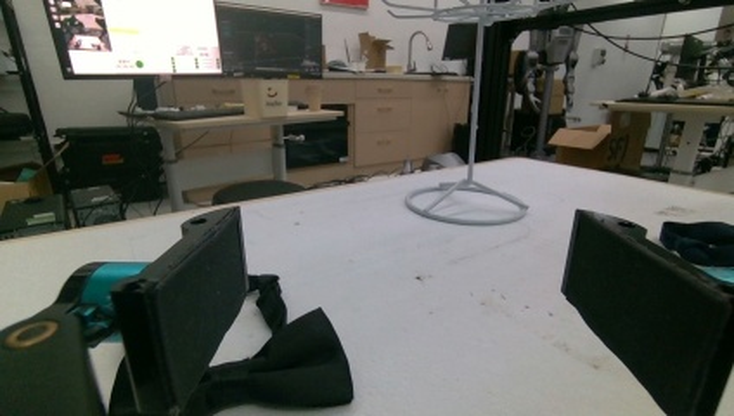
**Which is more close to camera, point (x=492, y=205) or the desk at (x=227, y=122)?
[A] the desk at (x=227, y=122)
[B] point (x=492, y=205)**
[B] point (x=492, y=205)

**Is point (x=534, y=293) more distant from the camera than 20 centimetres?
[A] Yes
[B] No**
[A] Yes

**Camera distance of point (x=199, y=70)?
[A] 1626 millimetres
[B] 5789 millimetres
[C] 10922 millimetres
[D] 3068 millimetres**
[A] 1626 millimetres

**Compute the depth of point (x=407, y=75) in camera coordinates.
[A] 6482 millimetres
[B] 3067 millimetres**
[B] 3067 millimetres

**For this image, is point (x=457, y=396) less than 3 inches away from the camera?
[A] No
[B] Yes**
[A] No

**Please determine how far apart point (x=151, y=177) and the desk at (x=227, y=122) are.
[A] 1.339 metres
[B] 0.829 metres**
[A] 1.339 metres

